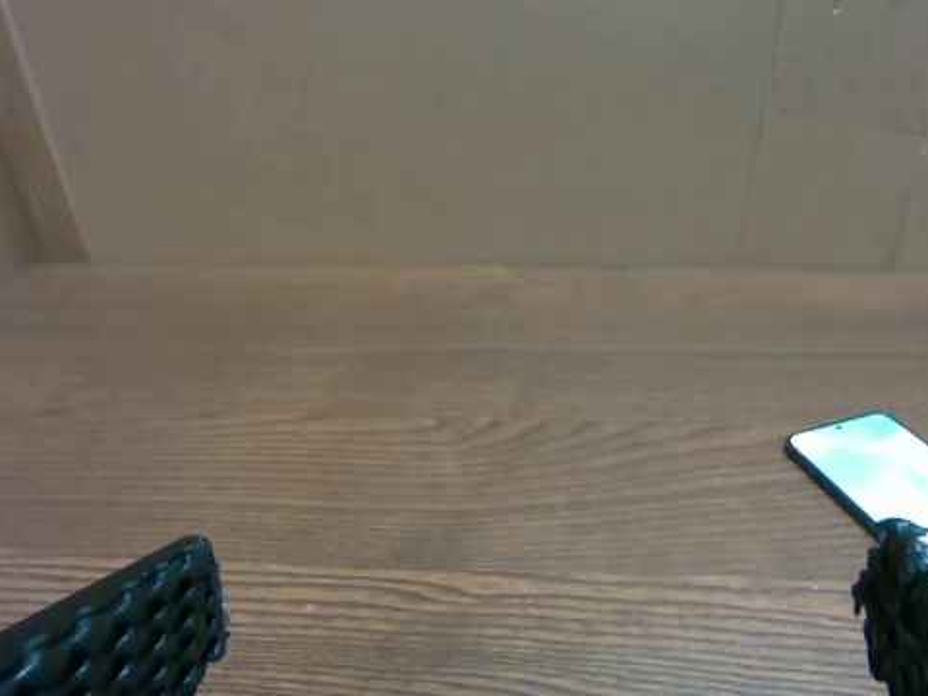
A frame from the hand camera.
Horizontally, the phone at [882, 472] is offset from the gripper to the right.
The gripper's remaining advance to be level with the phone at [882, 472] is 21 cm.
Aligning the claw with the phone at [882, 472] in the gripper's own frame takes 20 cm to the right and 14 cm down.
